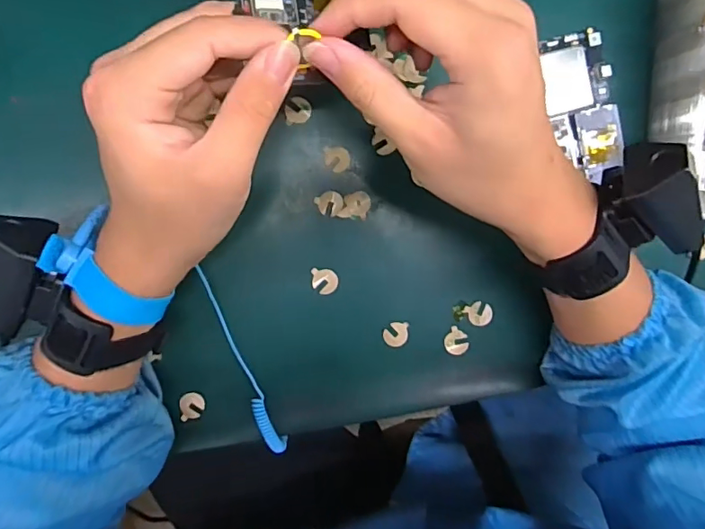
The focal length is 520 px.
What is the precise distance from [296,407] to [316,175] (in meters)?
0.163

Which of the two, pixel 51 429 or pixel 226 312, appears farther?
pixel 226 312

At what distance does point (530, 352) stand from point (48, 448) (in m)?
0.311

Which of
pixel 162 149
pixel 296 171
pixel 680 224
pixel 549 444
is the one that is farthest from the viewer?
pixel 549 444

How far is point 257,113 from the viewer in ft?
0.744

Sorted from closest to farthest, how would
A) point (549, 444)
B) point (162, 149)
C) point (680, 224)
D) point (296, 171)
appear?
point (162, 149), point (680, 224), point (296, 171), point (549, 444)

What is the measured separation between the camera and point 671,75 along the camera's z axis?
1.125 feet

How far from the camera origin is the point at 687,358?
0.305 meters

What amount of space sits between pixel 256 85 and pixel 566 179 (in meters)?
0.156

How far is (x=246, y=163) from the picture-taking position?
233mm

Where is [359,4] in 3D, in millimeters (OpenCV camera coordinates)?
(3, -108, 212)

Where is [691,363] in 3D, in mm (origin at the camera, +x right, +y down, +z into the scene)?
(204, 60, 309)

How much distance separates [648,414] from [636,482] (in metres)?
0.046

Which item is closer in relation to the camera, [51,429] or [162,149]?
[162,149]

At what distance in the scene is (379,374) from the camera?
14.80 inches

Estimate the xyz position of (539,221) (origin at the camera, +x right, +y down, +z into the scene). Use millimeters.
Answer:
(92, -21, 253)

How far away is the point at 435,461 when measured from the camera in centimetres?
53.1

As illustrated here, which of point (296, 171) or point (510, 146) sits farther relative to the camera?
point (296, 171)

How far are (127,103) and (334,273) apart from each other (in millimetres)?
189

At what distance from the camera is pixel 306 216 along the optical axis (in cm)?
35.9

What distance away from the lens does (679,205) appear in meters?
0.258

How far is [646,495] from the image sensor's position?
1.039 ft
